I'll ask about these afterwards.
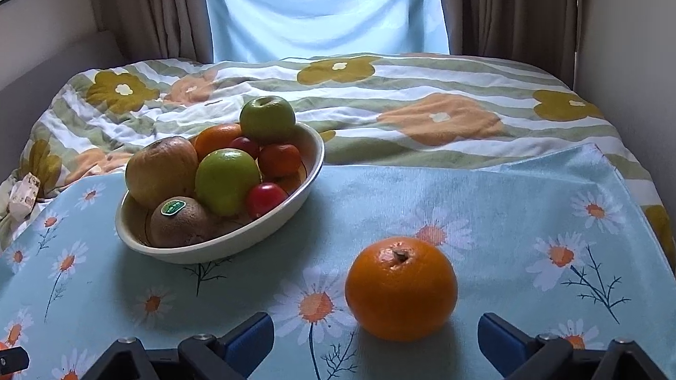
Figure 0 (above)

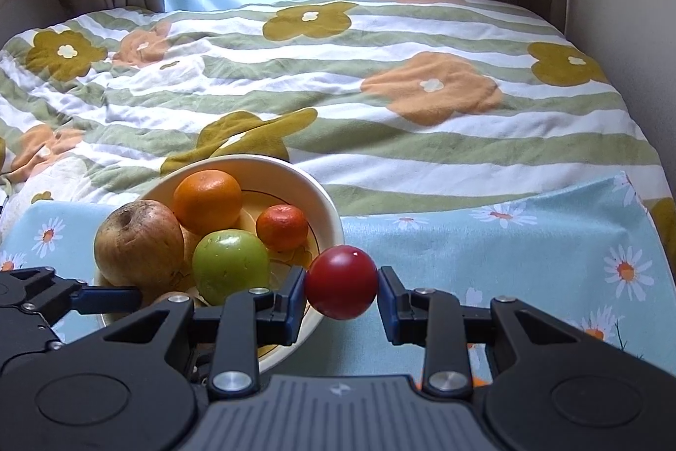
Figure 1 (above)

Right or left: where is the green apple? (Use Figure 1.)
left

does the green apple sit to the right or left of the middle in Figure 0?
left

